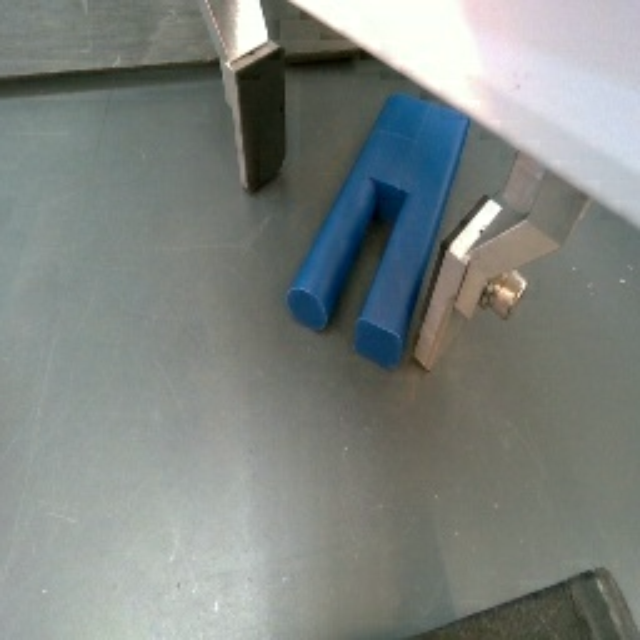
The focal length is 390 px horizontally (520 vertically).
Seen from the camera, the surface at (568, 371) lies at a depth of 0.129 m.
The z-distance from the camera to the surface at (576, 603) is 0.067 m.
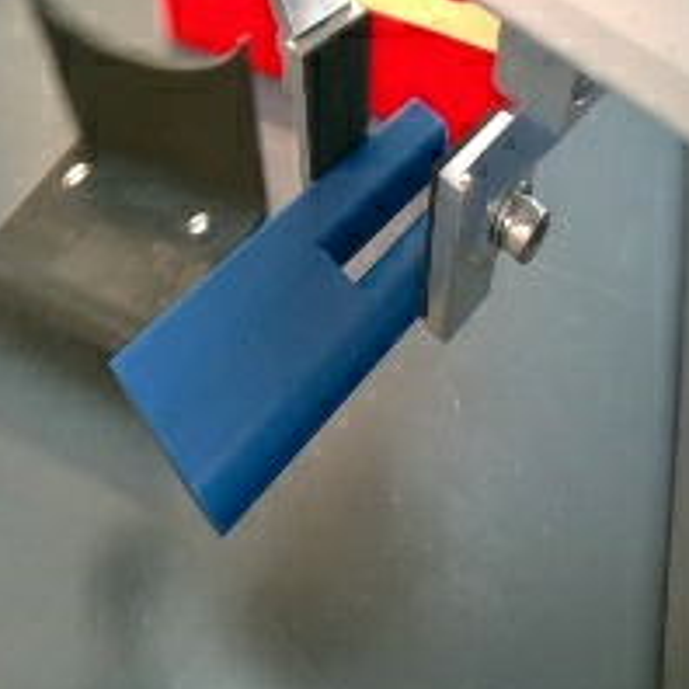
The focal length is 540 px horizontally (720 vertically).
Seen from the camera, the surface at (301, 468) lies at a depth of 0.221 m.
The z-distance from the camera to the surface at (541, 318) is 0.255 m.
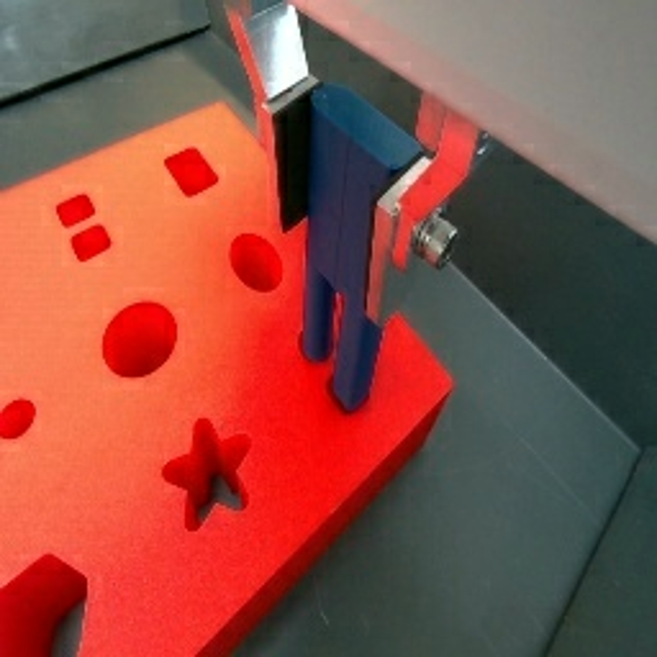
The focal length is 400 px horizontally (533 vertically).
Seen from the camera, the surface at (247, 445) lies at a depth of 0.182 m.
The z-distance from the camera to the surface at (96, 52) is 0.386 m.
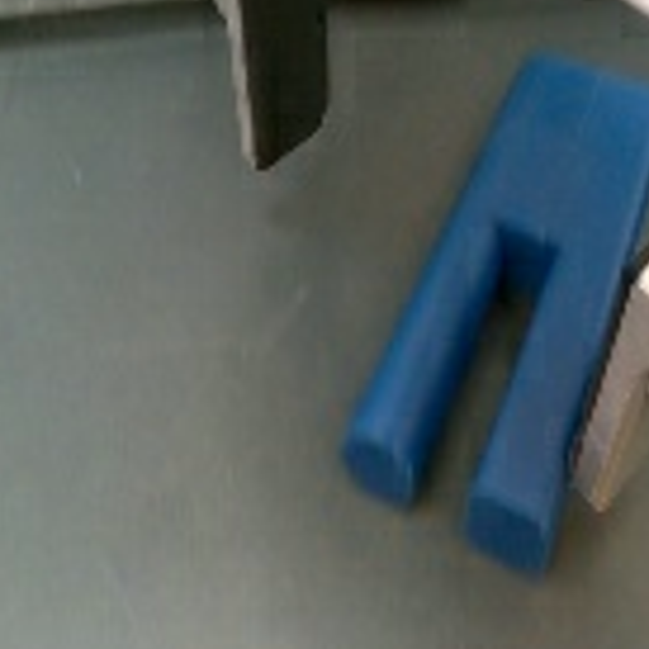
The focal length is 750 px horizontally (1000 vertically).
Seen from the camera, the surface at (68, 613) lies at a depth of 0.131 m.
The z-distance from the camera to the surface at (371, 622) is 0.126 m.
